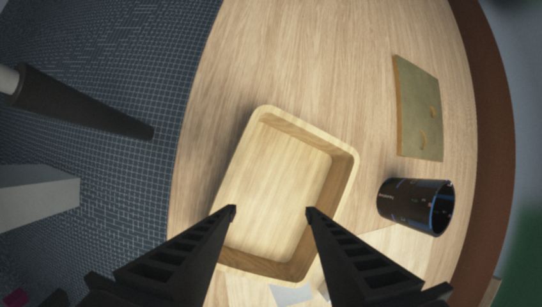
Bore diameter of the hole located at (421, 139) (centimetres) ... 3.7 cm
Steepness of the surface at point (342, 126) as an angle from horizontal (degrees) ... 0°
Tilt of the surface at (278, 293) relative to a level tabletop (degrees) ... 10°
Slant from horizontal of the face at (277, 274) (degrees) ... 90°
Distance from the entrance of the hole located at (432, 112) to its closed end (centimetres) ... 0.6 cm
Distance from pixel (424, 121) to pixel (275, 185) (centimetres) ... 31.5 cm
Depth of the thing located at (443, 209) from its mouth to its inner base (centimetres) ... 10.2 cm
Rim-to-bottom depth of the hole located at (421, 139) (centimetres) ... 0.4 cm
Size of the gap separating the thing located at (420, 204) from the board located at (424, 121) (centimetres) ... 3.7 cm
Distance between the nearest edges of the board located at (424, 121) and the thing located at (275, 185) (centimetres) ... 13.2 cm
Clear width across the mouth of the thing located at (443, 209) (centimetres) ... 6.8 cm
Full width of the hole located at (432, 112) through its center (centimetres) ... 2.7 cm
